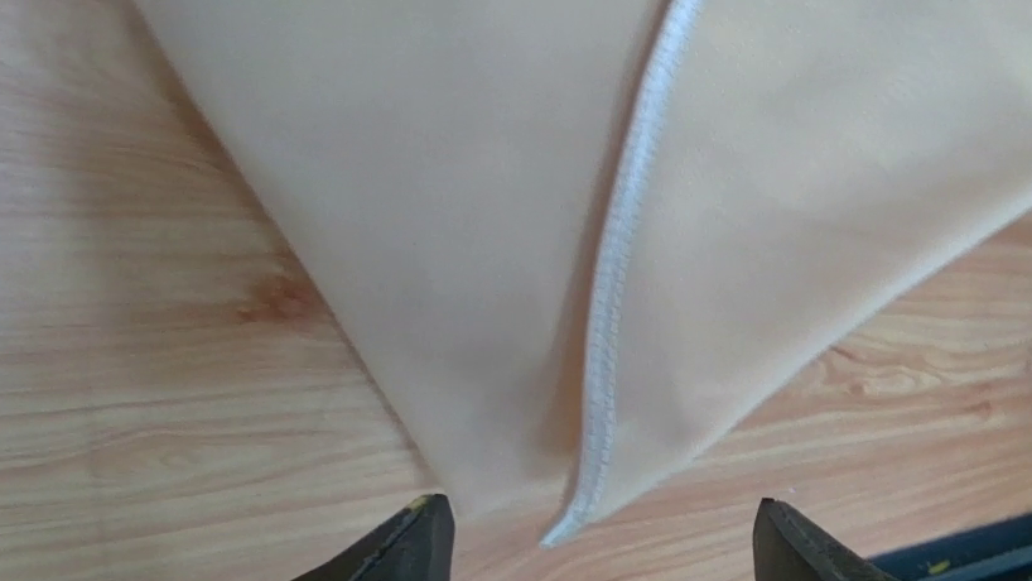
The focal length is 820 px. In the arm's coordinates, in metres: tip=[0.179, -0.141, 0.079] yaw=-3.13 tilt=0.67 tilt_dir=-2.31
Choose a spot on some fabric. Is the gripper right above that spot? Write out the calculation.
Fabric: pixel (411, 75)
Where the gripper would land: (466, 382)
Error right in the picture ≈ -0.009 m
Error up in the picture ≈ 0.073 m
Picture right, in the arm's axes = (cos(yaw), sin(yaw)) = (cos(-3.13), sin(-3.13)) = (-1.000, -0.012)
Picture up, in the arm's axes = (-sin(yaw), cos(yaw)) = (0.012, -1.000)
Move = error right · picture right + error up · picture up = -0.009 · (-1.000, -0.012) + 0.073 · (0.012, -1.000) = (0.010, -0.073) m
Goal = tip + move = (0.179, -0.141) + (0.010, -0.073) = (0.189, -0.214) m
Distance to move = √(0.010² + (-0.073)²) = 0.074 m
Lined up (within 0.02 m)? 0.074 ≥ 0.02, so no
